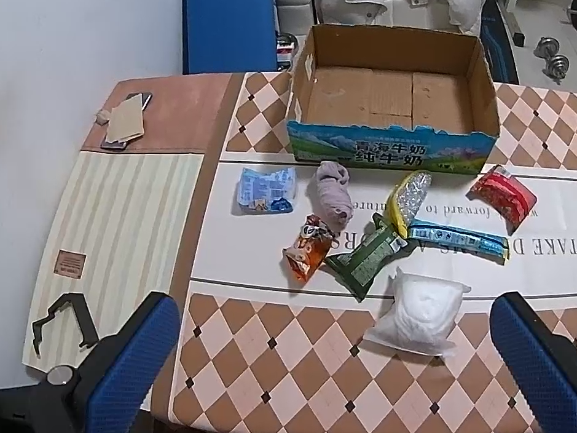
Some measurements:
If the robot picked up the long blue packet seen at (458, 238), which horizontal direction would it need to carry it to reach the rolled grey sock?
left
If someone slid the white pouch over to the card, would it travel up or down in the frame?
up
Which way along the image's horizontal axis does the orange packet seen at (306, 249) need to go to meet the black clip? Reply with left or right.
left
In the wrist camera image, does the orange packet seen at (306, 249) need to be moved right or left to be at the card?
left
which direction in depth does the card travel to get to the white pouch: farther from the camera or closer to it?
closer
